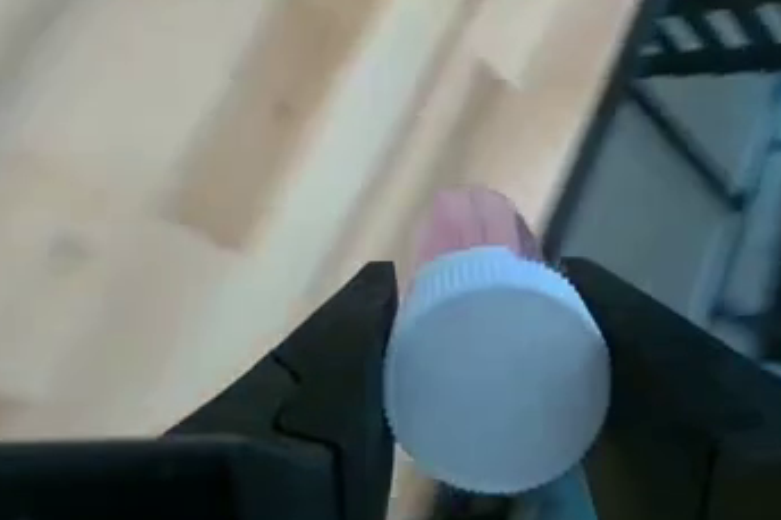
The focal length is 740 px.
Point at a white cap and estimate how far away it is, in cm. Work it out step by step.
Location: (496, 375)
Endpoints: (497, 248), (497, 491)
Apparent size = 491 - 248 = 243 px
Physical size: about 2.7 cm
Distance from the camera = focal length * physical size / apparent size = 740 * 2.7 / 243 = 8.2 cm
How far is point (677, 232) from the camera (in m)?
1.892
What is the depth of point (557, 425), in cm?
8.2
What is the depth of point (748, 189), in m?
2.105
